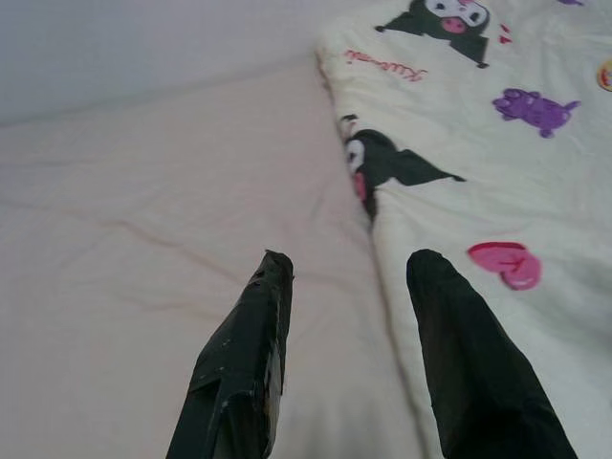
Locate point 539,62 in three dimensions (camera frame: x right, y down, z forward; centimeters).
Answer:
(37.2, -27.3, 63.0)

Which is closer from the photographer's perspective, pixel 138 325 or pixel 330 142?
pixel 138 325

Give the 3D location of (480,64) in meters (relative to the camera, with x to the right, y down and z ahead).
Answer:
(0.282, -0.277, 0.647)

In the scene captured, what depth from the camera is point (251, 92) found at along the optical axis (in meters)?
0.813

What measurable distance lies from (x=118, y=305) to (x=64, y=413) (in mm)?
133

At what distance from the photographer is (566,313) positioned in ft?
1.144

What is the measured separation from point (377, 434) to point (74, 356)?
360mm

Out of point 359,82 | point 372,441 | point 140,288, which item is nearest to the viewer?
point 372,441

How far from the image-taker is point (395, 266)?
0.414 m

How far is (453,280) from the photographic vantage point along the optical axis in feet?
0.289

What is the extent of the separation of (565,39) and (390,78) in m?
0.316

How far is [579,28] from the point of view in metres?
0.677

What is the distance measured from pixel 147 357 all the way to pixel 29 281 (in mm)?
253

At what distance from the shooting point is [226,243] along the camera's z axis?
544 mm

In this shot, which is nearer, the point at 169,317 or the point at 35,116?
the point at 169,317

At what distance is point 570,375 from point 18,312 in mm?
635

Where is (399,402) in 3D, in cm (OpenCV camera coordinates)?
(8.2, 16.3, 36.5)

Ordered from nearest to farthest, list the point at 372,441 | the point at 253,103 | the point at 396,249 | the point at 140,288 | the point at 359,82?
the point at 372,441
the point at 396,249
the point at 140,288
the point at 359,82
the point at 253,103

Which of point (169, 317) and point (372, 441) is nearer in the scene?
point (372, 441)

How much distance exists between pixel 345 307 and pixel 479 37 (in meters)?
0.556

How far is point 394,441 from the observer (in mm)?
345

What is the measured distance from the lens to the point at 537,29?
2.257 ft

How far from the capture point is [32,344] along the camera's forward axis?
18.70 inches
